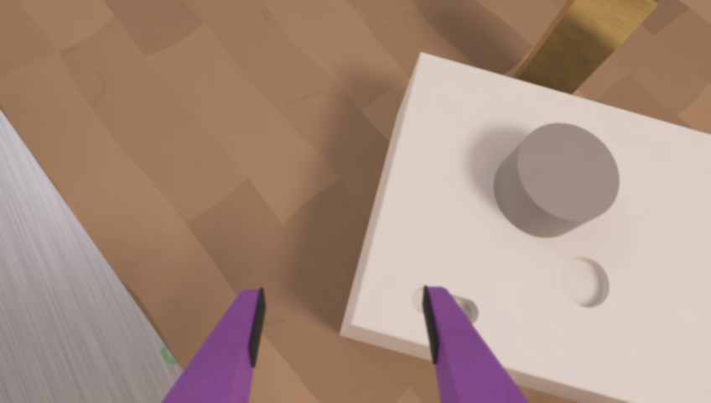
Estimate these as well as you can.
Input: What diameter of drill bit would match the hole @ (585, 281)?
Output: 0.017 m
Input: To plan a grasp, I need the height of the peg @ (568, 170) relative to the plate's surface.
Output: 0.020 m
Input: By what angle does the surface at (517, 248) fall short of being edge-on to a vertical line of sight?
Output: 90°
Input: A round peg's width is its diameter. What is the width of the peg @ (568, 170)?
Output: 0.033 m
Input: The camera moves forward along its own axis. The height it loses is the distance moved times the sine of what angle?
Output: 70°
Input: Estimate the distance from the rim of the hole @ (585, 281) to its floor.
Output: 0.004 m
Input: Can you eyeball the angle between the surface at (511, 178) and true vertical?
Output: 0°
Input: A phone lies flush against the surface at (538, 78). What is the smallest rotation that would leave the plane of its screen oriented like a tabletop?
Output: 90°
